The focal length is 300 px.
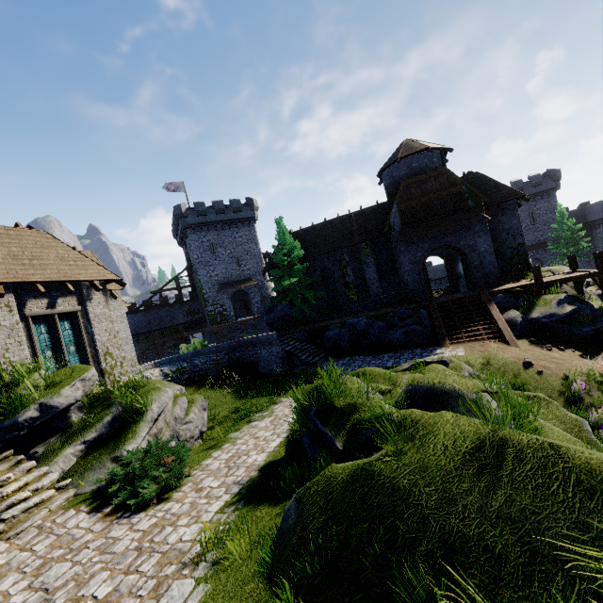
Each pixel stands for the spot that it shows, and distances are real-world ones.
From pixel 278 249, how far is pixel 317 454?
21.0 meters

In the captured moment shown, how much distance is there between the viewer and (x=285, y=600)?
378 centimetres

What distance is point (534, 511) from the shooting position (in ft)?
10.6

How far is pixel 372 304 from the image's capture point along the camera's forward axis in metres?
26.5

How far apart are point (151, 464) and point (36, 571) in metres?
2.47

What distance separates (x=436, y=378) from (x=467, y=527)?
7.41 meters

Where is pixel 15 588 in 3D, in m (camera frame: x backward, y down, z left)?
(-5.04, 4.79, 4.78)

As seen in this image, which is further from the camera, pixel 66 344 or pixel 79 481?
pixel 66 344

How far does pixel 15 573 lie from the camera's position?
5340 mm

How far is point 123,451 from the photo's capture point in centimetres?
819

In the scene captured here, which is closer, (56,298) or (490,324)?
(56,298)

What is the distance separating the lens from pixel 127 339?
20.4 meters

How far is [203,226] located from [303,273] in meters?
21.1

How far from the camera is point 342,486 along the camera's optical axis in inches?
177

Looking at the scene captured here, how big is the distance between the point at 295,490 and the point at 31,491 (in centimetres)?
641

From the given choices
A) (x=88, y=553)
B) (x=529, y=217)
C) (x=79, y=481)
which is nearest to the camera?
(x=88, y=553)

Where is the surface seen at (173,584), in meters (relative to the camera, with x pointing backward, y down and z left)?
(-4.46, 4.19, 1.89)

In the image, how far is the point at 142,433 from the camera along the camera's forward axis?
872cm

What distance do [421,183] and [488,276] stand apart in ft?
26.8

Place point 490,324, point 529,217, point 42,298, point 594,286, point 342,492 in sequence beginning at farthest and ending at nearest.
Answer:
1. point 529,217
2. point 594,286
3. point 490,324
4. point 42,298
5. point 342,492

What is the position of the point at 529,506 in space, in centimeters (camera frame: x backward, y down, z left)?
(-327, 222, -247)

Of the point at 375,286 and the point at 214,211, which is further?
the point at 214,211

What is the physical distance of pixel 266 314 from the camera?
26.8 m
